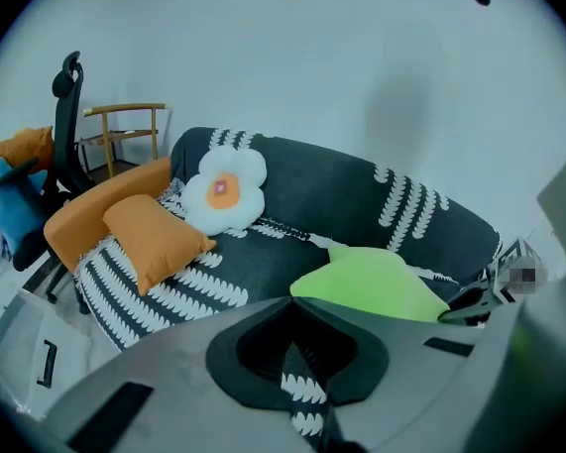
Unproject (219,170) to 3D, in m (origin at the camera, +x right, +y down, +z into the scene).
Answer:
(-0.205, -0.178, 0.450)

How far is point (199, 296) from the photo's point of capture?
0.943ft

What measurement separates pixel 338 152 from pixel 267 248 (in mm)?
366

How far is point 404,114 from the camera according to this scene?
0.301 m

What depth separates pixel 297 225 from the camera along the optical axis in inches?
20.17

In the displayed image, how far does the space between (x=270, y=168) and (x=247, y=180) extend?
8.5 centimetres

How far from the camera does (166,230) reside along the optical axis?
0.943 ft

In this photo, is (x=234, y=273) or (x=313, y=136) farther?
(x=313, y=136)

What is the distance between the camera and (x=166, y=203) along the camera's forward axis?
1.576ft

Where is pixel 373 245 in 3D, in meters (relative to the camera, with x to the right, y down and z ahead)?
(0.300, 0.064, 0.452)

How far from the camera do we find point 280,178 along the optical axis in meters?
0.464

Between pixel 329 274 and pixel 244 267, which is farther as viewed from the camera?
pixel 244 267

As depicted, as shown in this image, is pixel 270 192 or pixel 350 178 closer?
pixel 350 178

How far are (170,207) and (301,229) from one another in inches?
19.39

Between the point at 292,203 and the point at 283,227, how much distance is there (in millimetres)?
92

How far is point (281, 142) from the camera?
1.451ft

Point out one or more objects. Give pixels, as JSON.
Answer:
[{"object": "office chair", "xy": [65, 120]}]

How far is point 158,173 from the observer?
46.5cm
